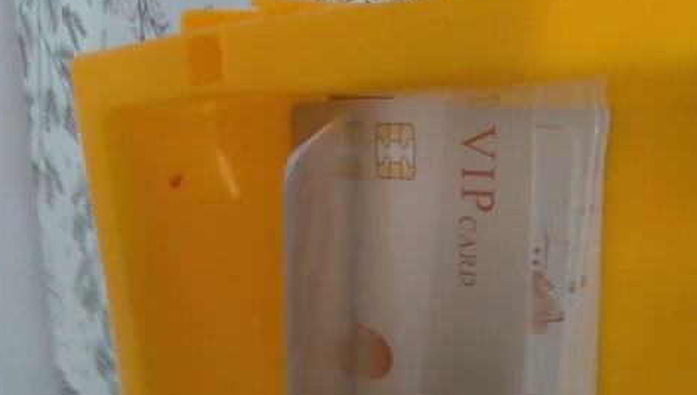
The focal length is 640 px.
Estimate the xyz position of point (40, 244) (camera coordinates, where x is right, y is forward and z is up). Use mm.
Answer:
(-144, 284, -22)

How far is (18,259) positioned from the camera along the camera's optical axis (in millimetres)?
277

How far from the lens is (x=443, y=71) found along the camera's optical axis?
74mm

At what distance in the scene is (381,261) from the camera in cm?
13.8

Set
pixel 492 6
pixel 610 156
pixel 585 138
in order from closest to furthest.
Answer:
pixel 492 6 → pixel 585 138 → pixel 610 156

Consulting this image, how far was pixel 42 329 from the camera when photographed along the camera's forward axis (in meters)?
0.293

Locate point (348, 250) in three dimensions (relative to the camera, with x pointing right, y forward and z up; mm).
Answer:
(0, 142, -12)

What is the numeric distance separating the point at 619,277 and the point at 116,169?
0.106 m

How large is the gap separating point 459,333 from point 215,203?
0.056 metres

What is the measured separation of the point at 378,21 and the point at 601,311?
0.096 m

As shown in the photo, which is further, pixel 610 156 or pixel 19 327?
pixel 19 327

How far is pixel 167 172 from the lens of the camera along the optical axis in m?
0.117

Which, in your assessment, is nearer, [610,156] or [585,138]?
[585,138]

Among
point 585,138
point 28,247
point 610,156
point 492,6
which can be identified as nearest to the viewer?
point 492,6

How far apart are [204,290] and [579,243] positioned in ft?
0.238

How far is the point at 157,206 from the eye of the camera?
11.8cm

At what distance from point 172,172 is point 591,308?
87mm

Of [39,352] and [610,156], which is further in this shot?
[39,352]

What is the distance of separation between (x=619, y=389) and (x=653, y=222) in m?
0.038

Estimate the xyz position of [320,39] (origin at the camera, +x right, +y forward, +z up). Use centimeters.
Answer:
(-0.4, 8.2, 2.0)

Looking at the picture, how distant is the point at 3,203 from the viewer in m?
0.267

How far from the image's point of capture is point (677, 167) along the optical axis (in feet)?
0.434

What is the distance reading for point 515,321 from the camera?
4.92 inches
